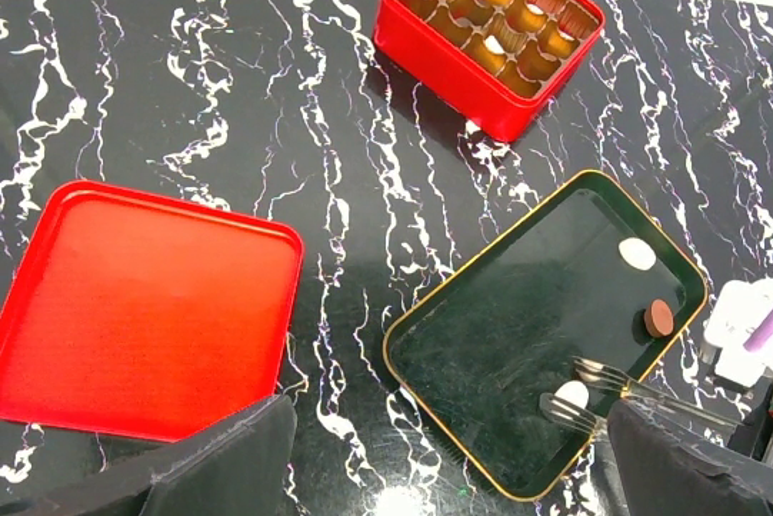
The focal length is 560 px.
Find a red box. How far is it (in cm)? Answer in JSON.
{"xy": [405, 36], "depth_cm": 52.9}
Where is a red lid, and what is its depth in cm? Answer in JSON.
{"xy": [147, 310], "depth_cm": 41.4}
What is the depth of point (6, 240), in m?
0.401
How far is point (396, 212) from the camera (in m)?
0.507
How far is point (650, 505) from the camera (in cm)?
12.4
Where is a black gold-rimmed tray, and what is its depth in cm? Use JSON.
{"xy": [550, 293], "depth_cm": 52.4}
